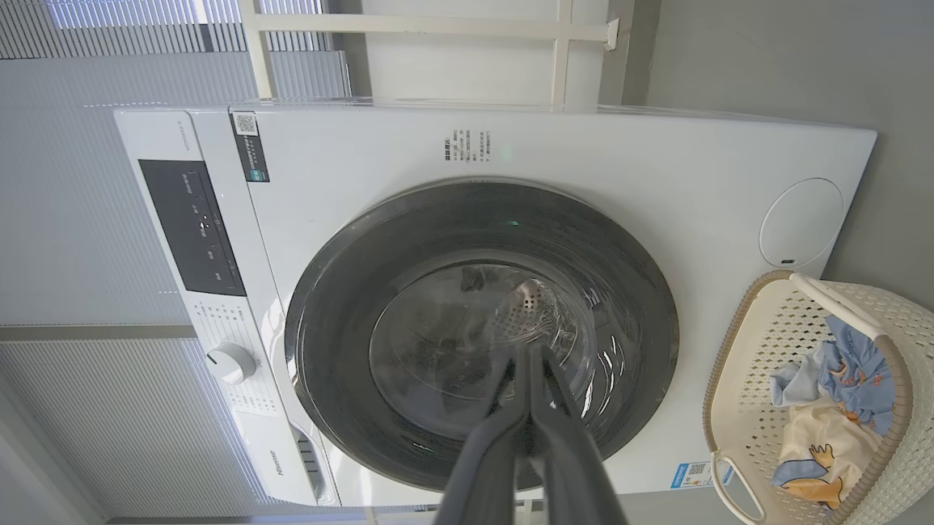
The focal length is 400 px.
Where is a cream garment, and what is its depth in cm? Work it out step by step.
Pixel: (828, 450)
Edges: (795, 494), (842, 414)
Size in the image = √((842 - 795)² + (494 - 414)²) = 93 px
Actual size ≈ 10.5 cm
Distance = focal length × actual size / size in the image = 400 × 10.5 / 93 = 45.2 cm
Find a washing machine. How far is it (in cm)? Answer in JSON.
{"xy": [400, 235], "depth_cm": 38.9}
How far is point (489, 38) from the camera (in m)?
1.116
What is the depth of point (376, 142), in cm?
38.4
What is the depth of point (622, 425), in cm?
53.8
